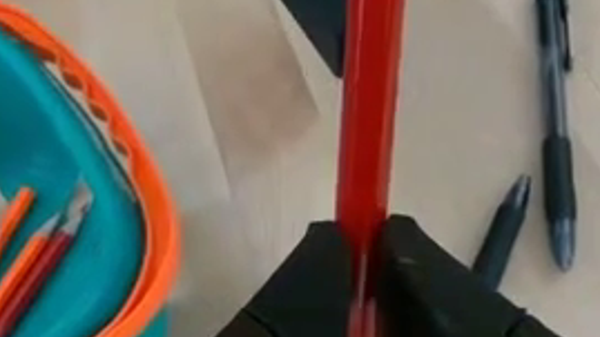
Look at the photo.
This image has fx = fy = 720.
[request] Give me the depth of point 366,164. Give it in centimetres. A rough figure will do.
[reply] 10 centimetres
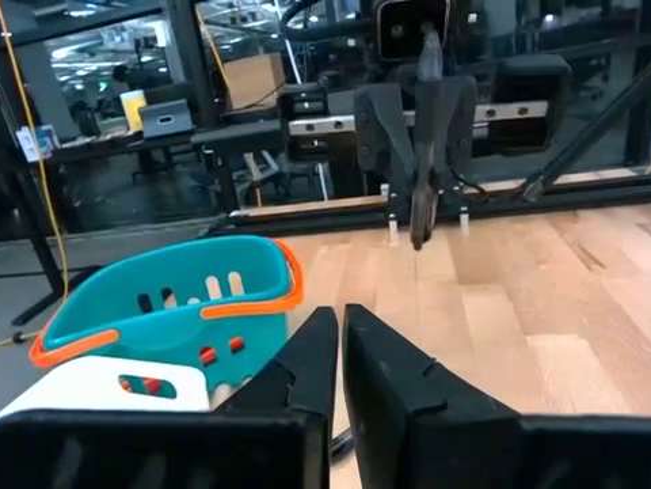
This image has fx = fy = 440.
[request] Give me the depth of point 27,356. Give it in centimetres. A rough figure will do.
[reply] 203 centimetres
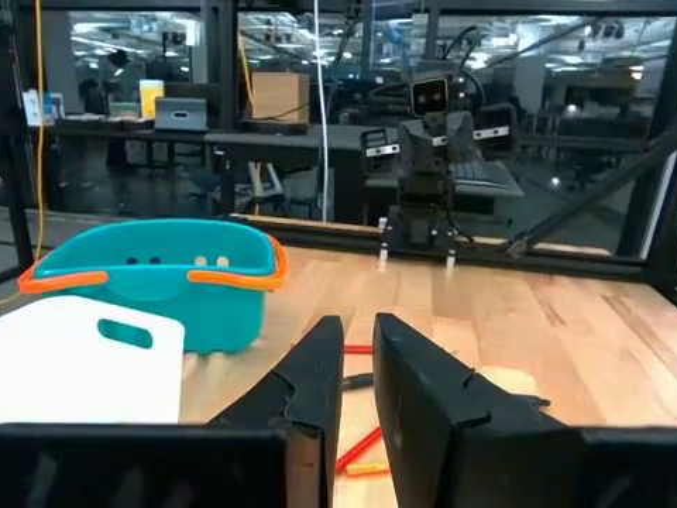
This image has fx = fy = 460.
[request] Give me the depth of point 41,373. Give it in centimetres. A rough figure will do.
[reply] 36 centimetres
